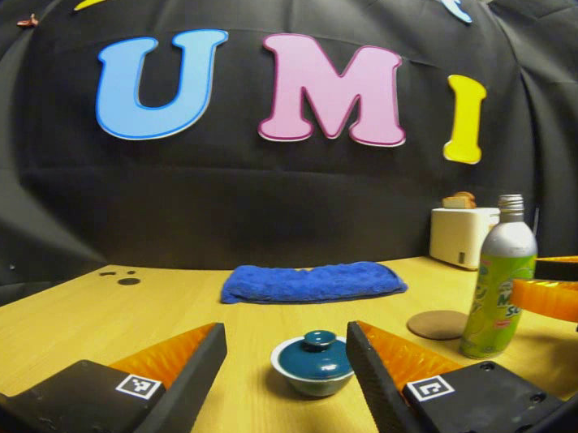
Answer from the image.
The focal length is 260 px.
Estimate how far from the lens the counter @ x=95, y=316 is.
Approx. 29.0 cm
distance camera the coaster @ x=437, y=324
Approx. 27.6 cm
From this vantage point, how far off is the teacup @ x=312, y=370?
Approx. 16.1 cm
